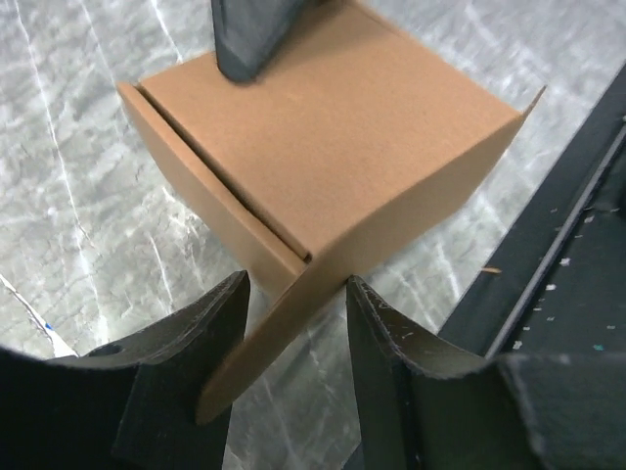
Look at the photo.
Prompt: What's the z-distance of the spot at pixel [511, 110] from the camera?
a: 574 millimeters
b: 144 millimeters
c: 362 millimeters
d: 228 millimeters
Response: b: 144 millimeters

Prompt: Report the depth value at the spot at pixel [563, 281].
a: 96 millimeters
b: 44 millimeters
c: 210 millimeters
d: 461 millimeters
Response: c: 210 millimeters

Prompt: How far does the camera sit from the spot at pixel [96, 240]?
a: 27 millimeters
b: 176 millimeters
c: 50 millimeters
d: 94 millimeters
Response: b: 176 millimeters

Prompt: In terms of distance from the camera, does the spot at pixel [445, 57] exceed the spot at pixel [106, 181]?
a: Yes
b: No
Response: a: Yes

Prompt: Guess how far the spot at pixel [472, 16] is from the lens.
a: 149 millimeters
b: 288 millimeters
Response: b: 288 millimeters

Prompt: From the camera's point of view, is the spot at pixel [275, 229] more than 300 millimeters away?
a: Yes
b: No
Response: b: No

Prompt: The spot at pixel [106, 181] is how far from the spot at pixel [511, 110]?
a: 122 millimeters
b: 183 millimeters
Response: b: 183 millimeters

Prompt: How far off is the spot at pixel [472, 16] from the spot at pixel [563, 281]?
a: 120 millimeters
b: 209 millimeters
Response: b: 209 millimeters

